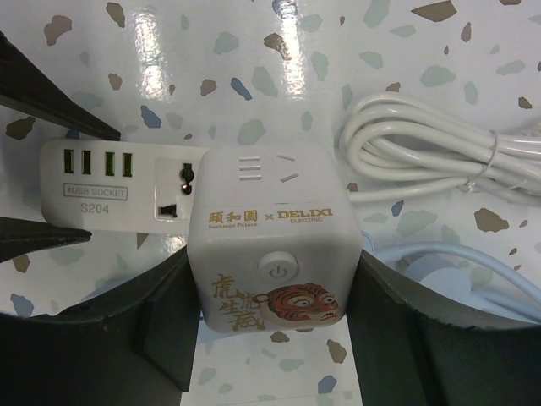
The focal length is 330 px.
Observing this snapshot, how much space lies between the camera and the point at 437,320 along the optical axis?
6.3cm

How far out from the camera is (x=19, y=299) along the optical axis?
0.216 metres

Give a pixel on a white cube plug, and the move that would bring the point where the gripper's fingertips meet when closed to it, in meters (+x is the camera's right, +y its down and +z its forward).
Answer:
(266, 233), offset (-0.002, -0.010, -0.047)

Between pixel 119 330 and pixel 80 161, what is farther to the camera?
pixel 80 161

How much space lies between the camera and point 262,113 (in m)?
0.205

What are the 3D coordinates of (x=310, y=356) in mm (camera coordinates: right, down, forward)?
(23, 102, 228)

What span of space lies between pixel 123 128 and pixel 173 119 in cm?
3.1

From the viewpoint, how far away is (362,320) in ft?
0.367

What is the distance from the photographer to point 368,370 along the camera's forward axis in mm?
104

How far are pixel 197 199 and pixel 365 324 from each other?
7.1 centimetres

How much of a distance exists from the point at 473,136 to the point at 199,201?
14.9 centimetres

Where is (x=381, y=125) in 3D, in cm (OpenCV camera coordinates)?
(5.6, -4.4, 17.6)

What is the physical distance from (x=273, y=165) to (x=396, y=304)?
0.070 meters

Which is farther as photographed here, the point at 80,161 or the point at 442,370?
the point at 80,161

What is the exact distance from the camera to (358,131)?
18.2 cm

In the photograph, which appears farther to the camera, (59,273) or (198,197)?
(59,273)

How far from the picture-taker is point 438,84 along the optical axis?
0.674 ft

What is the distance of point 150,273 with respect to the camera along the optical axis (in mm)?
103

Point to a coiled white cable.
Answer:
(423, 144)
